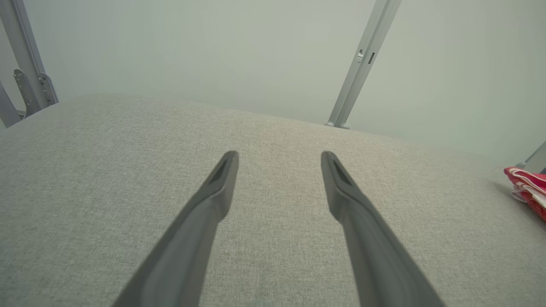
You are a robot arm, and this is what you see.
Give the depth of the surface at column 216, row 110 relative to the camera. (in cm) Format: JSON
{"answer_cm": 40.1}

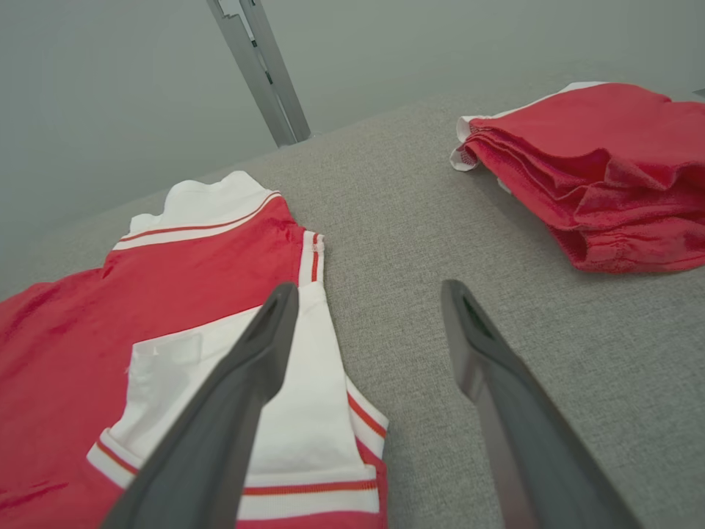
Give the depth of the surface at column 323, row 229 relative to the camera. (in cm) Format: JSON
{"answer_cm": 27.9}

